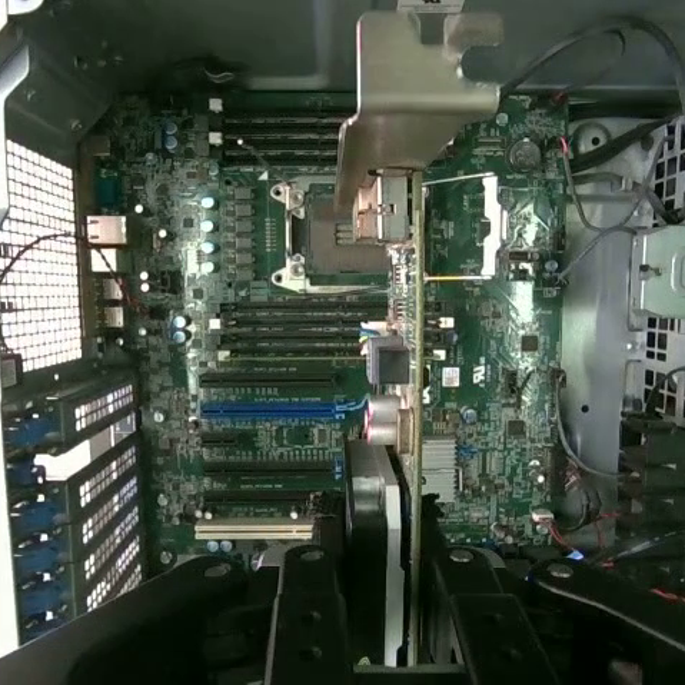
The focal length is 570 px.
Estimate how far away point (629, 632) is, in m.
0.086
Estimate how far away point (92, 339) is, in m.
0.350
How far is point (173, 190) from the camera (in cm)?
36.8
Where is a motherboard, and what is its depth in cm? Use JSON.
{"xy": [248, 312], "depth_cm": 37.3}
